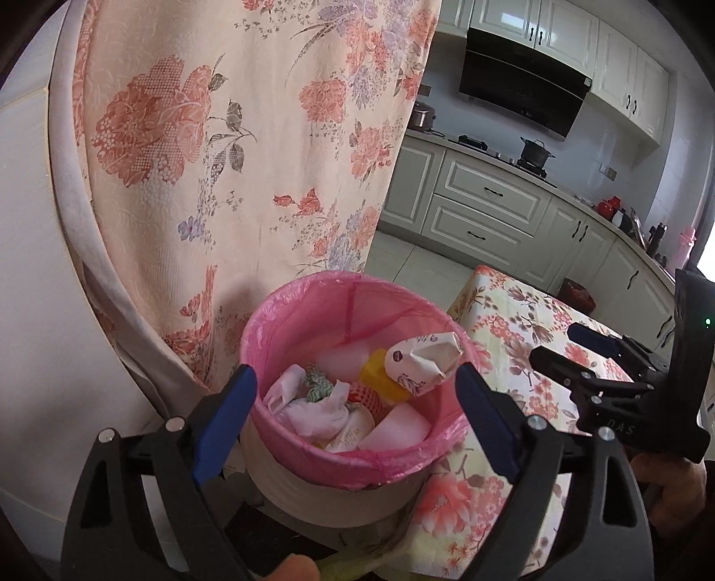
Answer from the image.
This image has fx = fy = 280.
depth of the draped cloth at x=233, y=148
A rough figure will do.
That's 23 cm.
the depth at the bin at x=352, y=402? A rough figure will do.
34 cm from the camera.
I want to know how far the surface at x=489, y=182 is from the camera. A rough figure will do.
It's 149 cm away.
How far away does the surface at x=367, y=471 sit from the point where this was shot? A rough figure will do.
The surface at x=367, y=471 sits about 17 cm away.
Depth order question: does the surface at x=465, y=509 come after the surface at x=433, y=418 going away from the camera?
no
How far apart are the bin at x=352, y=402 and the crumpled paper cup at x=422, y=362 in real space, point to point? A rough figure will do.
The distance is about 12 cm.
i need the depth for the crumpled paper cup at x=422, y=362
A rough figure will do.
Approximately 27 cm.
